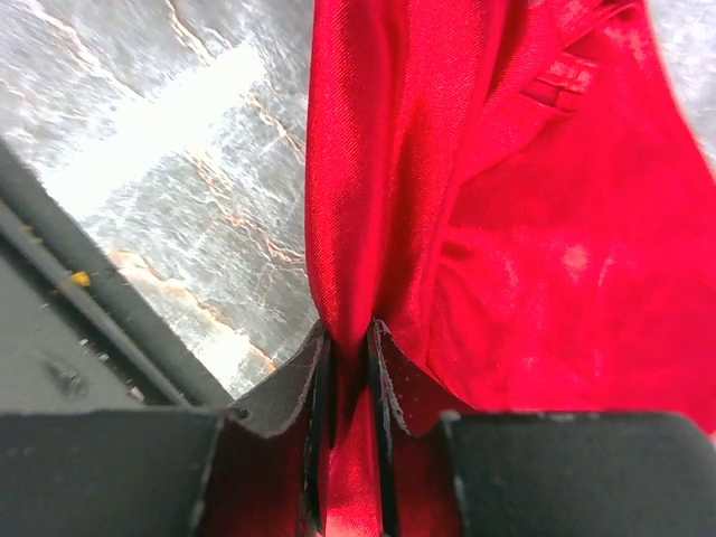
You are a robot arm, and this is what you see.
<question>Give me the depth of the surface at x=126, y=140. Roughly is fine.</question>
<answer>14 cm</answer>
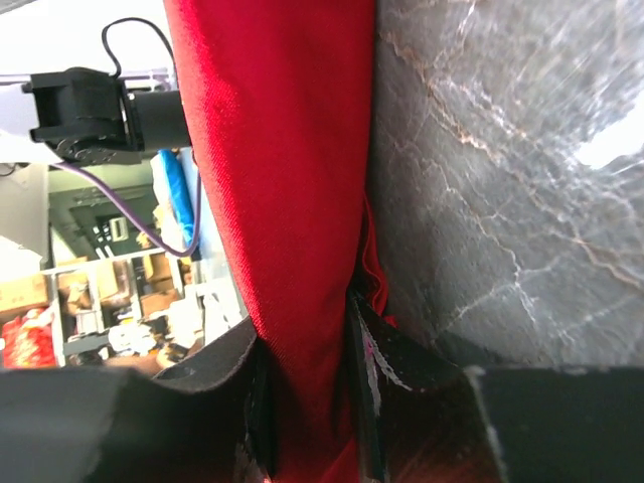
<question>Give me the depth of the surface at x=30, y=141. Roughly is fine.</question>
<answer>36 cm</answer>
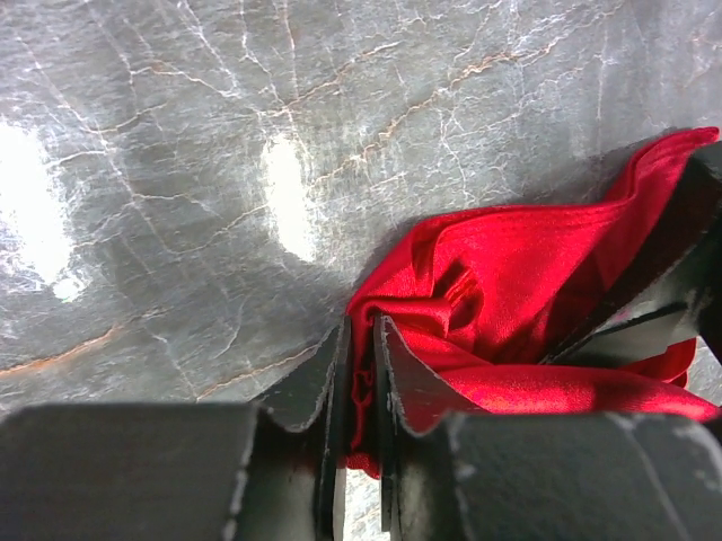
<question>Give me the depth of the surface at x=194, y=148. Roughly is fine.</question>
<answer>11 cm</answer>
